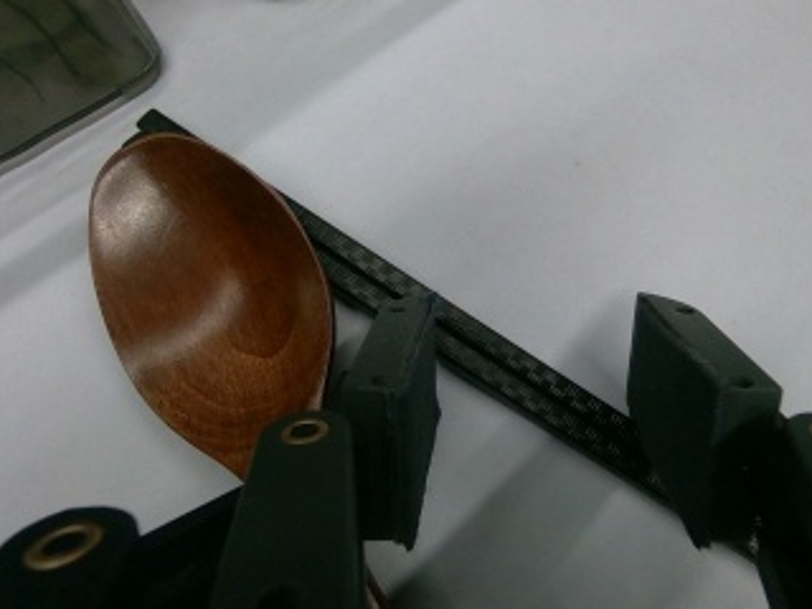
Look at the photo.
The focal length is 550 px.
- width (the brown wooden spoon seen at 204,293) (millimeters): 41
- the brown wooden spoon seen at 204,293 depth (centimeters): 10.7
